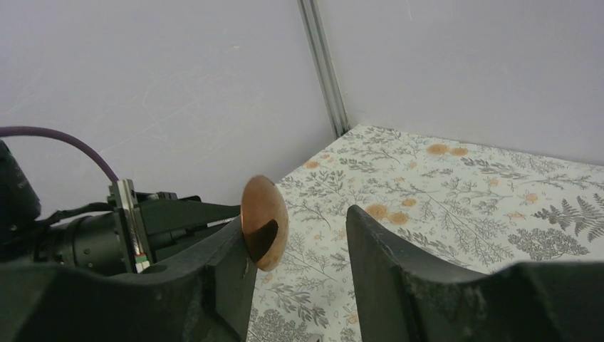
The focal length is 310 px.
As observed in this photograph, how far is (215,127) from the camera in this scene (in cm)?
60.6

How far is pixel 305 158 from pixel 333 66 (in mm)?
230

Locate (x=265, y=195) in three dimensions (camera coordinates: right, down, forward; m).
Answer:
(-0.016, 0.009, 0.128)

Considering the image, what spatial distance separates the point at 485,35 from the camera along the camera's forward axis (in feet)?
1.513

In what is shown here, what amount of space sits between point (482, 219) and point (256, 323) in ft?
1.107

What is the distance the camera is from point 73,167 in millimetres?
474

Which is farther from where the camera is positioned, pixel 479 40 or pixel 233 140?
pixel 233 140

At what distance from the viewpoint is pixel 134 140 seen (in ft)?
1.697

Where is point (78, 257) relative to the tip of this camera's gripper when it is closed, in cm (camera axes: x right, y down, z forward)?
(-14.8, 3.6, 5.1)

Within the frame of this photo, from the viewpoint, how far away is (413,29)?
1.761ft

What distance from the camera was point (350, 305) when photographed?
0.377 metres

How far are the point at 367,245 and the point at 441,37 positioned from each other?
52.3 cm

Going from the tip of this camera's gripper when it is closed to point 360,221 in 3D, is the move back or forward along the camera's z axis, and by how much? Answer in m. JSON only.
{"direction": "back", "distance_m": 0.031}

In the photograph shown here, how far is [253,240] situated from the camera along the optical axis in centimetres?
11.9

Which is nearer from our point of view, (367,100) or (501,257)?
(501,257)

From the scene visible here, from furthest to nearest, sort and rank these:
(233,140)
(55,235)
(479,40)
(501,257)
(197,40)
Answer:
(233,140) → (197,40) → (479,40) → (501,257) → (55,235)

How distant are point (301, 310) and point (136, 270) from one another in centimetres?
25.3

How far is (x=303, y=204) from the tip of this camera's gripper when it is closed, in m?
0.427

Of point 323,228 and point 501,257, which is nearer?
point 501,257

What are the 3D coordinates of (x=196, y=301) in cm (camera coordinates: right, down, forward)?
(-2.3, 2.7, 6.4)

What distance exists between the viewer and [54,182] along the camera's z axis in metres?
0.463

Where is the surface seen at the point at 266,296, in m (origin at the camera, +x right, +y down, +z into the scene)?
(-0.053, 0.168, 0.426)

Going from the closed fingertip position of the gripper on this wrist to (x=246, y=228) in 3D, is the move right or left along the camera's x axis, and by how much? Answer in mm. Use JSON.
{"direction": "left", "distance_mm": 21}

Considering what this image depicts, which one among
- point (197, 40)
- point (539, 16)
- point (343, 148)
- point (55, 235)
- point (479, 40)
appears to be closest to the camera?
point (55, 235)

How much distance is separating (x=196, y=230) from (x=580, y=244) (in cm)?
42.5

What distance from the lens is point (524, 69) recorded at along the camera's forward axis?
0.449m

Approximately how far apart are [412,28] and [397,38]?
0.037 metres
